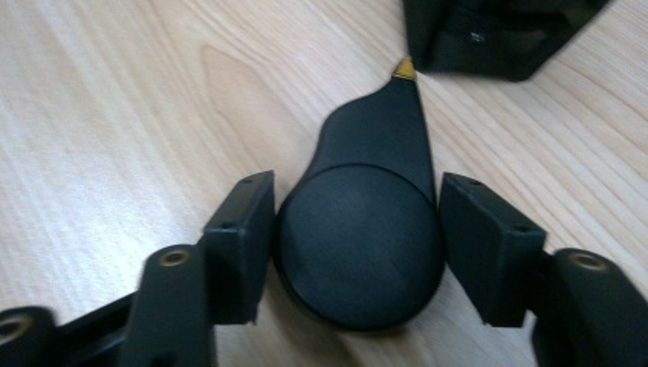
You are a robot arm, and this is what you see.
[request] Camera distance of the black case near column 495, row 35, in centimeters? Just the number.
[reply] 11.8
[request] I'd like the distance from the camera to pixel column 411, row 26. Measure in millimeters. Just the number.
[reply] 136
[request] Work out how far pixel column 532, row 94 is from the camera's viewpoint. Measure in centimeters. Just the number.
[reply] 13.9
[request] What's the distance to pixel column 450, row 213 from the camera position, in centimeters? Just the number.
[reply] 8.9
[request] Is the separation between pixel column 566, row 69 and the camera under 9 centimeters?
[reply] No
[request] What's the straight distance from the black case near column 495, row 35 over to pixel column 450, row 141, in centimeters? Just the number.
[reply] 4.0
